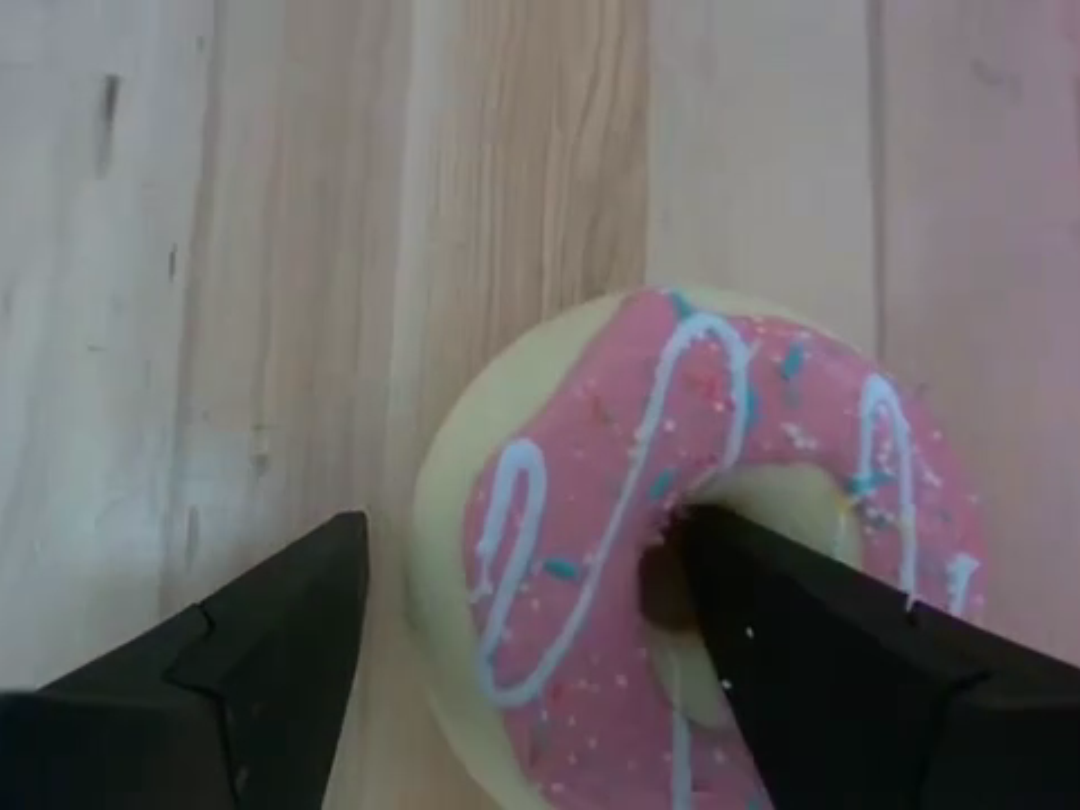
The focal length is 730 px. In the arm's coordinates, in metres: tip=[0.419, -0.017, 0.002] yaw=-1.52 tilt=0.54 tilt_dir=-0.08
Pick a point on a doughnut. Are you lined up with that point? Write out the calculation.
Doughnut: pixel (736, 428)
Where the gripper would land: (538, 540)
Offset right in the picture ≈ 0.024 m
Offset up in the picture ≈ 0.014 m
Picture right, in the arm's axes = (cos(yaw), sin(yaw)) = (cos(-1.52), sin(-1.52)) = (0.051, -0.999)
Picture up, in the arm's axes = (-sin(yaw), cos(yaw)) = (0.999, 0.051)
Move = offset right × picture right + offset up × picture up = 0.024 × (0.051, -0.999) + 0.014 × (0.999, 0.051) = (0.015, -0.023) m
Target = tip + move = (0.419, -0.017) + (0.015, -0.023) = (0.434, -0.040) m
Distance to move = √(0.015² + (-0.023)²) = 0.027 m
Lined up (within 0.02 m)? 0.027 ≥ 0.02, so no
